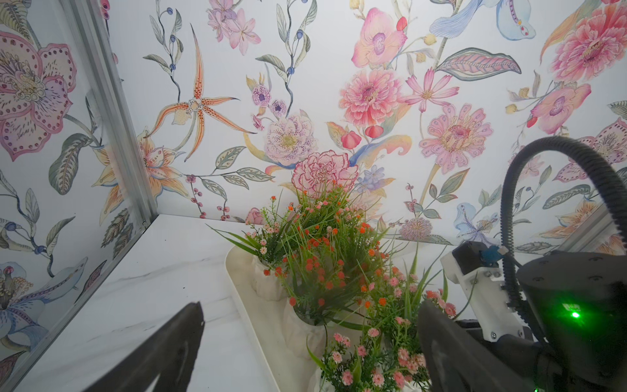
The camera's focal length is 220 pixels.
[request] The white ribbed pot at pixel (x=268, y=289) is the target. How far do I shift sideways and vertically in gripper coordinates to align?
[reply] 77 millimetres left and 248 millimetres down
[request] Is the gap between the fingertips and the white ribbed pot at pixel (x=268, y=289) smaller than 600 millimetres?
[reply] yep
